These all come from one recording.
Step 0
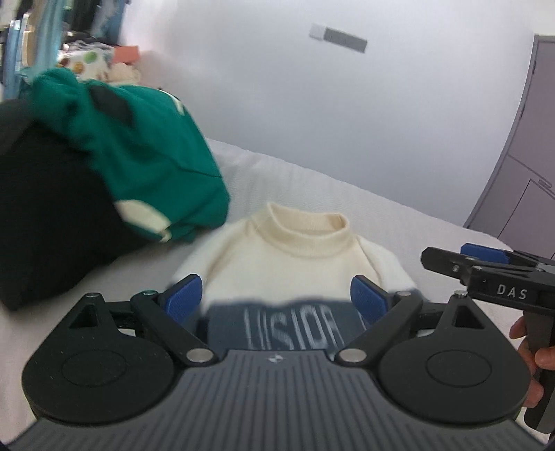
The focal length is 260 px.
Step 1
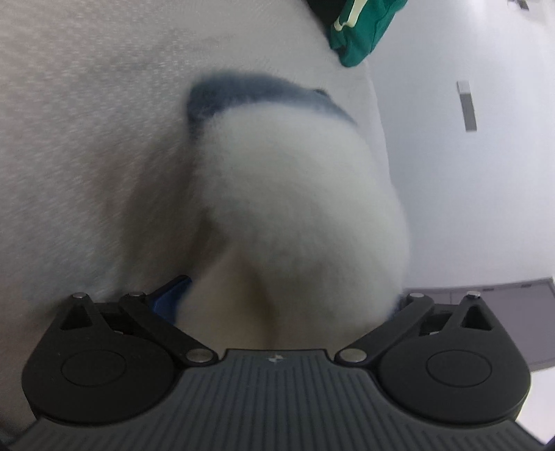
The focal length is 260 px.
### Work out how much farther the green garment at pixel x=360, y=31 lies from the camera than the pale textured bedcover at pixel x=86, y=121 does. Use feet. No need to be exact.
1 foot

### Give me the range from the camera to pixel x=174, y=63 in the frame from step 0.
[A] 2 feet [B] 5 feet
B

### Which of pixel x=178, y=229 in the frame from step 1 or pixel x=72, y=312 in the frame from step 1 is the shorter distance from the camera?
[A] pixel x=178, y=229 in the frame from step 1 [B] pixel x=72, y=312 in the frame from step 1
B

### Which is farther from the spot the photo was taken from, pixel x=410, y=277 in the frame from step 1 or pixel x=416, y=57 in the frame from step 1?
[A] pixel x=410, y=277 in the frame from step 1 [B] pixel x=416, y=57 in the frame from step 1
A

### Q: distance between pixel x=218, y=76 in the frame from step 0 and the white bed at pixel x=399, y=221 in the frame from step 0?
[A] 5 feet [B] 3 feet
A

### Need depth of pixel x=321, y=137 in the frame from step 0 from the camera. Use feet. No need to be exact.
5 feet

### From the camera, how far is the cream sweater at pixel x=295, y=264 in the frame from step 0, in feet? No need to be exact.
1 foot

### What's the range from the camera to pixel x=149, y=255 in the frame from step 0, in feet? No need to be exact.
1 foot

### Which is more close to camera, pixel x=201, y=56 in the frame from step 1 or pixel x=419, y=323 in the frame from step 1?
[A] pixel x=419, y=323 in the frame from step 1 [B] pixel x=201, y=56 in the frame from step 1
A

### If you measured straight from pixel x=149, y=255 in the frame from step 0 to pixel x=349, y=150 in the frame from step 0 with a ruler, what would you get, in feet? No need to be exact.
5 feet

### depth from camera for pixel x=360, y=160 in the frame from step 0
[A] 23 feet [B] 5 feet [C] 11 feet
B

